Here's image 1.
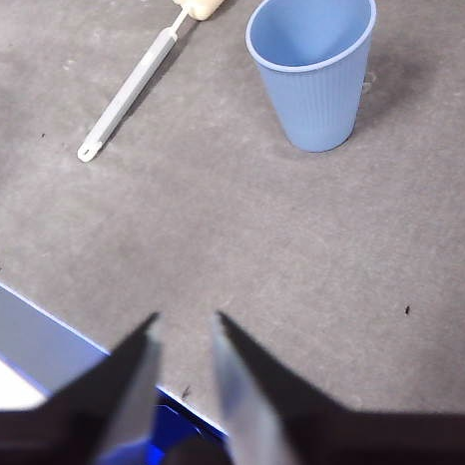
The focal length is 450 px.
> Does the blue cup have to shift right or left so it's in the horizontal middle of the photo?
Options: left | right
left
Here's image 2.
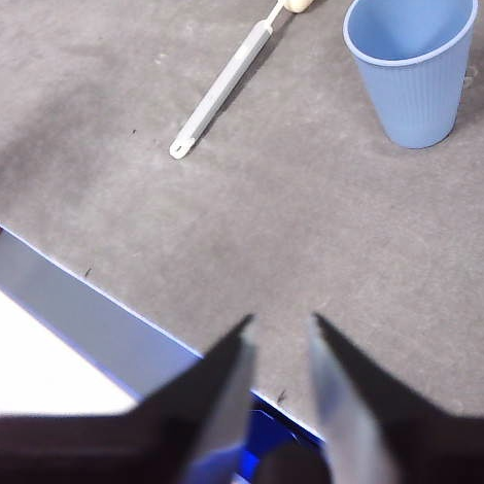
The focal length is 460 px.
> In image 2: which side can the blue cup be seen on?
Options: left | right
right
